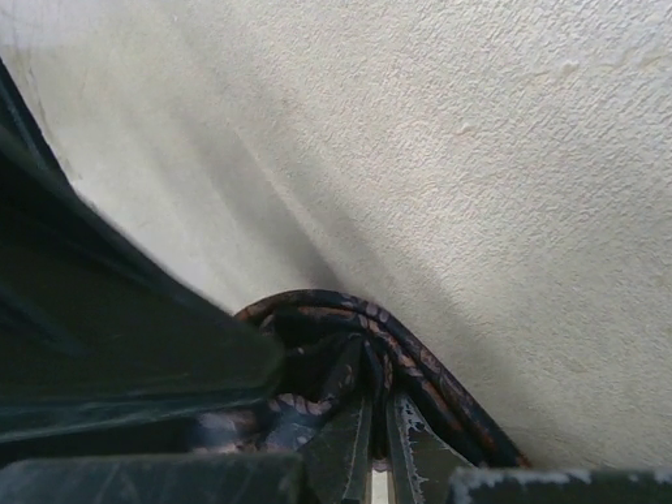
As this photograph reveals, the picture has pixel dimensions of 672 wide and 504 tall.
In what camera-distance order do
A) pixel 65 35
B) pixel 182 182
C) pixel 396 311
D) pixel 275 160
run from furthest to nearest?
pixel 65 35 → pixel 182 182 → pixel 275 160 → pixel 396 311

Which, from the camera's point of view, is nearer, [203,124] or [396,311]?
[396,311]

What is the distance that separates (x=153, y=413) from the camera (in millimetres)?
105

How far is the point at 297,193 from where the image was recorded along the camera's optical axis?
6.45 inches

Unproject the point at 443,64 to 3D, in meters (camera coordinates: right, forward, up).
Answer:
(0.021, 0.109, 0.037)

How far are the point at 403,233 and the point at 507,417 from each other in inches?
1.91

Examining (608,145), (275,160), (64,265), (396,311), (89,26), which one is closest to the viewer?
(608,145)

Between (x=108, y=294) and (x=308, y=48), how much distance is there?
7.4 cm

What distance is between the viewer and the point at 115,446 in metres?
0.116

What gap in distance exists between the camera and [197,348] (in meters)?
0.112

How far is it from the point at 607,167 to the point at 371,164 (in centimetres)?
5.9

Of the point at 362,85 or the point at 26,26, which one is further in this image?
the point at 26,26

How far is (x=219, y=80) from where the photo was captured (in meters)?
0.179

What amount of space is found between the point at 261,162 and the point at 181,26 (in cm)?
5.4

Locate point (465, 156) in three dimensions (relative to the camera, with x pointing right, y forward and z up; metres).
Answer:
(0.026, 0.111, 0.019)

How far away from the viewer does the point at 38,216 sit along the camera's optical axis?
12.2 centimetres

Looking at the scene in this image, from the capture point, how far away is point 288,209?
0.171 m

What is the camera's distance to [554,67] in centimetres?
9.1

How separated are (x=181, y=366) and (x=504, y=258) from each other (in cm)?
6.6

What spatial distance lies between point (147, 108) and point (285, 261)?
3.80 inches

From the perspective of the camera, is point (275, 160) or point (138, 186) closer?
point (275, 160)

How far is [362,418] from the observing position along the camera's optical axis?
117 millimetres

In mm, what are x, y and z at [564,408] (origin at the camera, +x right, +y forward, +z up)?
(47, 111, -32)
